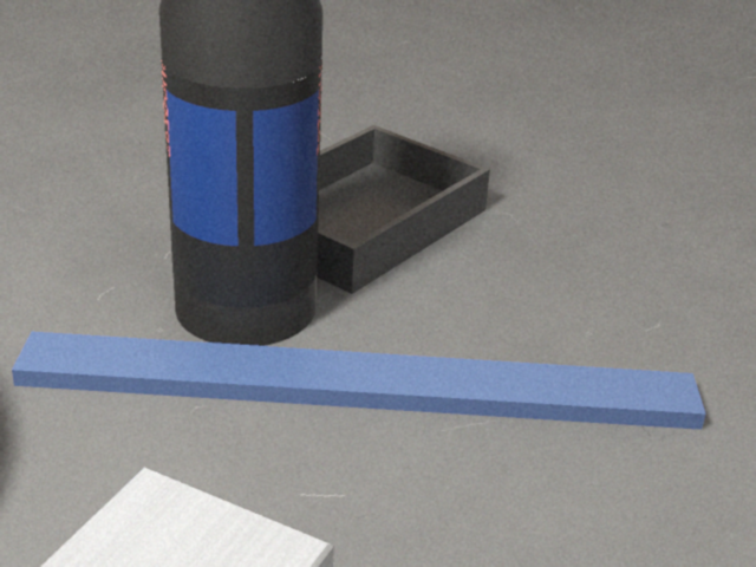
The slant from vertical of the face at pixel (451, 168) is 0 deg.
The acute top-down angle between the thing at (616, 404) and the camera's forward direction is 89 deg.
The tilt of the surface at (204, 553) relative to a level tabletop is 0 deg.
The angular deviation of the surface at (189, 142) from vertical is 0 deg.
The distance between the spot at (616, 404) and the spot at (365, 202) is 144 mm.
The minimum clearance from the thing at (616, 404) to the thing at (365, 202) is 41 mm.
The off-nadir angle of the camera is 58 deg.
